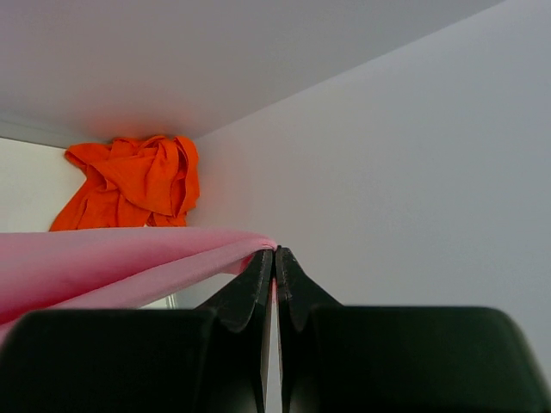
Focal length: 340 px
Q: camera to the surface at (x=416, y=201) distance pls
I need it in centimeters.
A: About 43.7 centimeters.
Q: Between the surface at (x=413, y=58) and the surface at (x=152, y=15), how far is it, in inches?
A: About 12.9 inches.
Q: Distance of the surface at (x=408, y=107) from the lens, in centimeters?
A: About 44.4 centimeters.
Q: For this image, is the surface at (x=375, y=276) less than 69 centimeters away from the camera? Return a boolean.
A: True
